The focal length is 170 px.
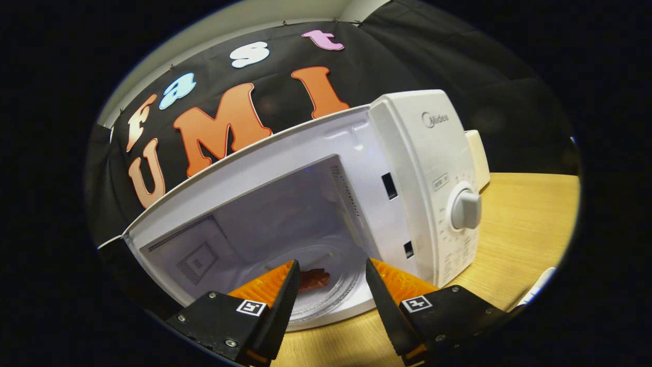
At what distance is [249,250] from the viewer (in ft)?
1.159

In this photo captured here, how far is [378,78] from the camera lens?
578mm

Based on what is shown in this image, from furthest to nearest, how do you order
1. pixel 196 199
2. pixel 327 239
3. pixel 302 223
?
pixel 302 223
pixel 327 239
pixel 196 199

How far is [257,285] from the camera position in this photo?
9.0cm

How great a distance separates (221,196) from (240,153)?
39 millimetres

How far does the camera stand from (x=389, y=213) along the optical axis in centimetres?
12.8

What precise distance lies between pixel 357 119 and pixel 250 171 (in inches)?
3.61

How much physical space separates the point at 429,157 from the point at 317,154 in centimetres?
8.3

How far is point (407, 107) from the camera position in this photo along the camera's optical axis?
0.318ft

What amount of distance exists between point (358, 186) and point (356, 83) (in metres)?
0.658

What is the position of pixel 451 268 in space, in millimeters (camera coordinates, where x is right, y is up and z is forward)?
(143, -107, 121)

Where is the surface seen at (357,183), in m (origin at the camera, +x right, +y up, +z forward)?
(0.024, 0.000, 0.124)

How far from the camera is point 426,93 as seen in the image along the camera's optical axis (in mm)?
96

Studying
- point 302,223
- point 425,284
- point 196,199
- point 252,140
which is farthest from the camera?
point 252,140

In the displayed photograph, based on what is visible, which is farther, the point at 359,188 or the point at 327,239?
the point at 327,239

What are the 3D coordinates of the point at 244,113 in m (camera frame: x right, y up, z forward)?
(-0.288, 0.286, 0.486)

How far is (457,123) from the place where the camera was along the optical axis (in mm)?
104

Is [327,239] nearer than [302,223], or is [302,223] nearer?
[327,239]

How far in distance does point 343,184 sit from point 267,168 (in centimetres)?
6.3

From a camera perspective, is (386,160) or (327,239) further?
(327,239)

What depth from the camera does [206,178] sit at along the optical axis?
4.03 inches

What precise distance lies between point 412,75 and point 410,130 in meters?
0.867

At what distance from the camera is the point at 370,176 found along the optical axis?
0.406ft
